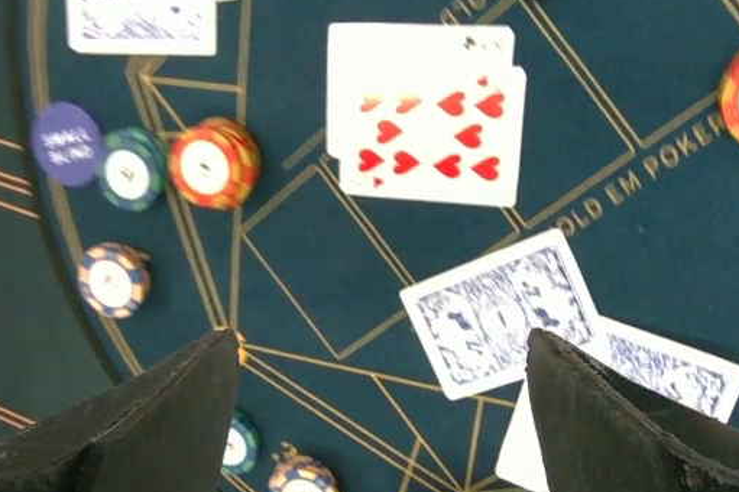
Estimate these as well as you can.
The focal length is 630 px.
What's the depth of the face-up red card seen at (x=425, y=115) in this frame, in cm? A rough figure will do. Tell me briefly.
The face-up red card seen at (x=425, y=115) appears at a camera distance of 30 centimeters.
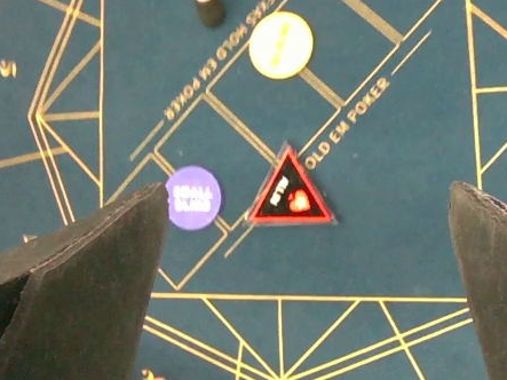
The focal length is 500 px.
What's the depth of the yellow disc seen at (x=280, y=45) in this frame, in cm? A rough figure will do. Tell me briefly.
The yellow disc seen at (x=280, y=45) appears at a camera distance of 37 centimeters.
